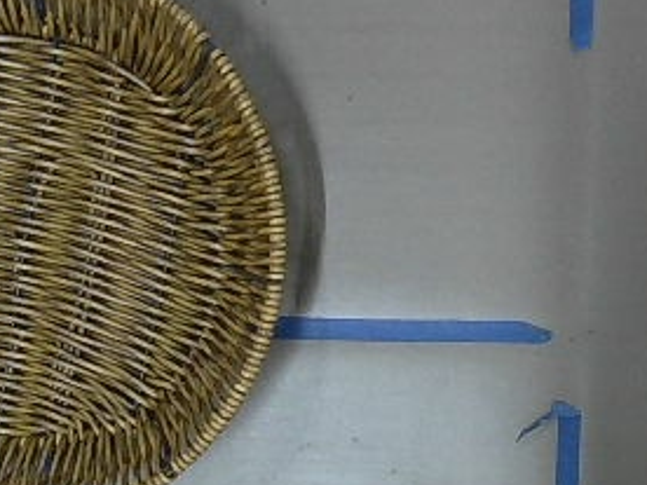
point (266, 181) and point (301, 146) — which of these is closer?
point (266, 181)

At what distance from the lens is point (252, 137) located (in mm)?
449

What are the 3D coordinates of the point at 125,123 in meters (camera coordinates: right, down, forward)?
(-0.086, -0.052, 0.497)

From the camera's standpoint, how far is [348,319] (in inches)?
19.13

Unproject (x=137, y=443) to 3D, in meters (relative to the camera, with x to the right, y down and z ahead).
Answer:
(-0.082, 0.089, 0.484)

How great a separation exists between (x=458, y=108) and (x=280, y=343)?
0.129 metres

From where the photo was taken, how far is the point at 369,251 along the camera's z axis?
48.4 cm

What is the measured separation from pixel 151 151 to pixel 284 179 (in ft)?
0.196

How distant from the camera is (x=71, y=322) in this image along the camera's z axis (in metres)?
0.501

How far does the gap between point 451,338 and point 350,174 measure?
8.4 cm

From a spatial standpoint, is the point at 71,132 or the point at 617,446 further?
the point at 71,132

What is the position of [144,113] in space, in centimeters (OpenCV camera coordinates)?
(-7.8, -5.5, 49.5)

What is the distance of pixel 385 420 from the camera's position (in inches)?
19.07

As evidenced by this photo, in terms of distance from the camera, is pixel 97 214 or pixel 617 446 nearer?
pixel 617 446

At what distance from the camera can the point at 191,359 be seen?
0.487 m

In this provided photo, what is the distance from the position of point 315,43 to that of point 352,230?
3.21 inches

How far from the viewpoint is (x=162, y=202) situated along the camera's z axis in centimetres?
49.4

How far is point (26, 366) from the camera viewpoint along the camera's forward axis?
50.5cm

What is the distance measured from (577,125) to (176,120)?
17.3 cm

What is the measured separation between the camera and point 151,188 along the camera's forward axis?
49.5 cm

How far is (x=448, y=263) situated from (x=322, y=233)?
57 mm
